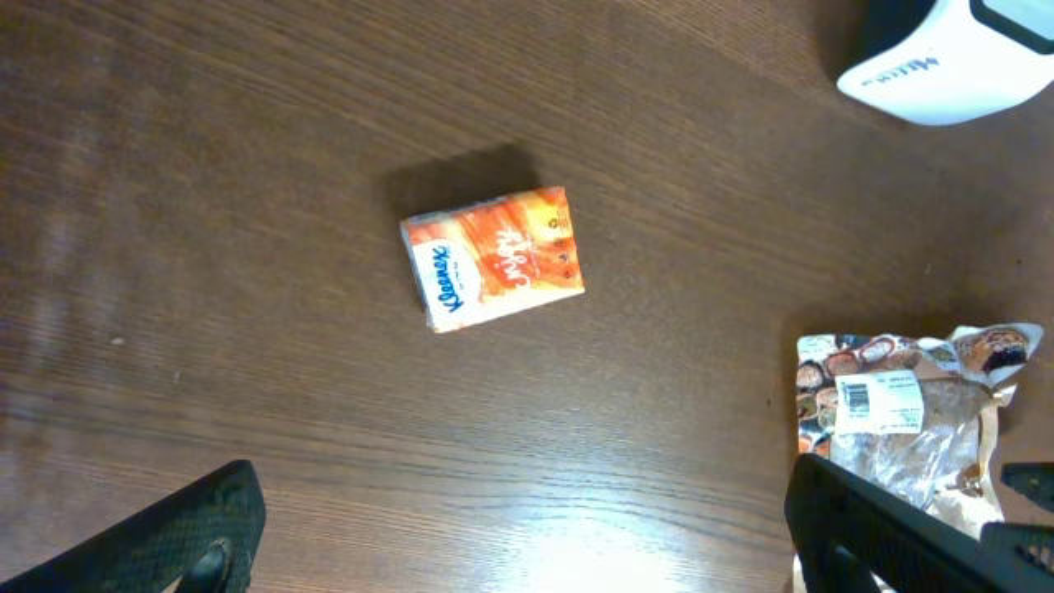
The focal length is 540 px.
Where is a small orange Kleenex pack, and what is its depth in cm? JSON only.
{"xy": [491, 247], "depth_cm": 24.0}
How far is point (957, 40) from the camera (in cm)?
25.0
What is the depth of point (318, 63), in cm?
23.6
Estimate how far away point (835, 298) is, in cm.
33.2
